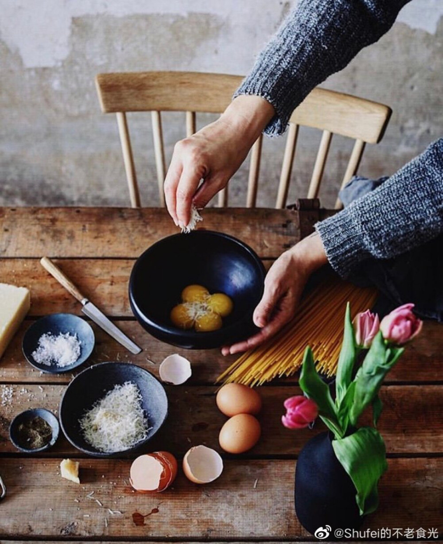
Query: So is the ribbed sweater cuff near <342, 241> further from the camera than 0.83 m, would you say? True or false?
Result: True
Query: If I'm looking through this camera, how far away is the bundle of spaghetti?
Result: Approximately 1.22 m
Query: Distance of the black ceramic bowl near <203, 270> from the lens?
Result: Approximately 1.29 m
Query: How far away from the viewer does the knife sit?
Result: Approximately 1.25 m
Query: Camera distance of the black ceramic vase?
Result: Approximately 1.02 m
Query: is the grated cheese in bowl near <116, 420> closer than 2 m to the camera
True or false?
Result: True
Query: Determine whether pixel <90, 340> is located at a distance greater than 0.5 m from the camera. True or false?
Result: True
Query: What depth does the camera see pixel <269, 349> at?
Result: Approximately 1.21 m
